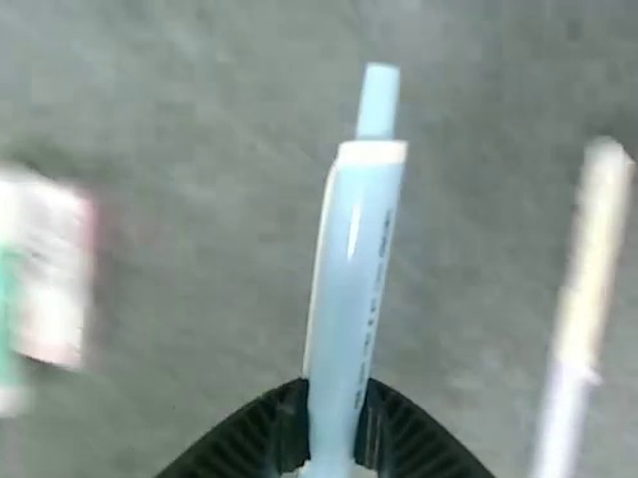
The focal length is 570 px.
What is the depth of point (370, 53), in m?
0.175
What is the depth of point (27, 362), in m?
0.205
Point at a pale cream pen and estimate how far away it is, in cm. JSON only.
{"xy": [577, 332], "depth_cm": 20.8}
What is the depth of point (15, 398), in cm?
21.0
